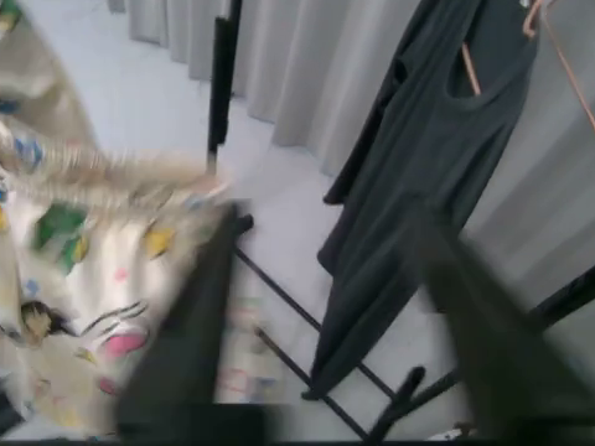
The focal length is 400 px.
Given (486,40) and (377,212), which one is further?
(377,212)

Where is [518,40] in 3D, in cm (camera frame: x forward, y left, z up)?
(38.7, -21.7, 17.9)

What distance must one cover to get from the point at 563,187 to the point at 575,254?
0.21 m

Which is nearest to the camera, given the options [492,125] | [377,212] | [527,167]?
[492,125]

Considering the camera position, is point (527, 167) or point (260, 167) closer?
point (527, 167)

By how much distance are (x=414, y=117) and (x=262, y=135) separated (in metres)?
1.19

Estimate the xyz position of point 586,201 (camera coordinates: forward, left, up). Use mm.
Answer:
(1022, -749, 56)

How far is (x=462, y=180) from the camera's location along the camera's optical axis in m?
0.40

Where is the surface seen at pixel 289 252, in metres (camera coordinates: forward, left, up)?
(1.340, 0.027, -0.096)

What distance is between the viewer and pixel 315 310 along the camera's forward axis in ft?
4.00

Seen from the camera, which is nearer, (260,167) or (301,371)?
(301,371)

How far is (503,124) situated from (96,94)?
165.3 cm

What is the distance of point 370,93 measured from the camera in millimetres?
1316

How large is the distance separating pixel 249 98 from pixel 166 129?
373mm

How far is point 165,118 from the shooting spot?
1.61 meters

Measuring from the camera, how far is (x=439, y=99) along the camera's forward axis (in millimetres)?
486

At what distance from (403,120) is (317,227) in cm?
86.7

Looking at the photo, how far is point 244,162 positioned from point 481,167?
124.6cm

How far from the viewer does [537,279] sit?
123.7 cm

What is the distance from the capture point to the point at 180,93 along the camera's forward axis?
1.73 metres

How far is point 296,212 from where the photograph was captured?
1.46 m

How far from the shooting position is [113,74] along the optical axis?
1.70 m

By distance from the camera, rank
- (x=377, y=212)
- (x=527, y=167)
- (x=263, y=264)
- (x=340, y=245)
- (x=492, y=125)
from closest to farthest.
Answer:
(x=492, y=125)
(x=377, y=212)
(x=340, y=245)
(x=527, y=167)
(x=263, y=264)
